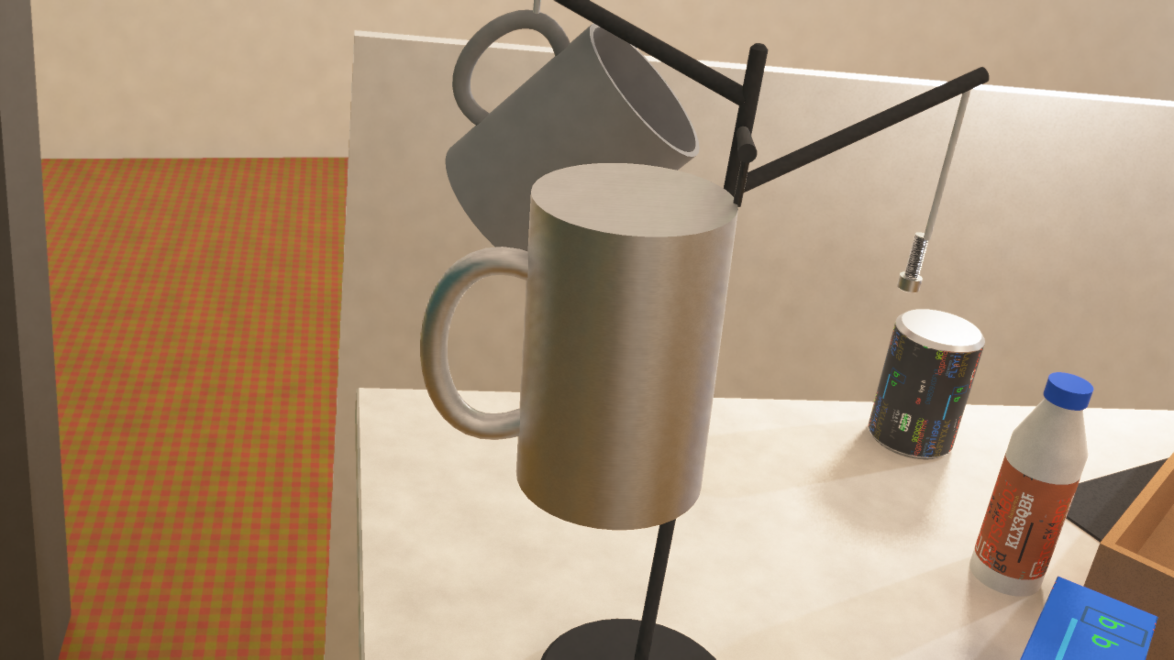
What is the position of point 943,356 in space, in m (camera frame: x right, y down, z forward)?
(0.289, 0.021, 1.014)

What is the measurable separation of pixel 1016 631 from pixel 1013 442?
0.428 feet

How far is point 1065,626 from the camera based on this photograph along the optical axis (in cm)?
75.3

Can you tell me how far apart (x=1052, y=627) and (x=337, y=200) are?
287.6cm

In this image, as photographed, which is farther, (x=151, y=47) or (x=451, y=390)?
(x=151, y=47)

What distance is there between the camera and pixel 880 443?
1072 mm

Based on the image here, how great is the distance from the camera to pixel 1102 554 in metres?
0.84

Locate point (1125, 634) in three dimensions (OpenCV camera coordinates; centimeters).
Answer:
(32.5, 18.4, 75.4)

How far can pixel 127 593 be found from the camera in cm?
189.1

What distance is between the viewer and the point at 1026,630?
870mm

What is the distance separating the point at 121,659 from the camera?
1767mm

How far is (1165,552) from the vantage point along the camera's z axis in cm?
97.2

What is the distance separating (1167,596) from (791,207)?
0.63 meters

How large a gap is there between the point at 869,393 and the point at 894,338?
44.0 centimetres

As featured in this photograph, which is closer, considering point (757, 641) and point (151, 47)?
point (757, 641)

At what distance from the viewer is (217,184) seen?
11.145 feet

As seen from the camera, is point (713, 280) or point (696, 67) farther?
point (696, 67)
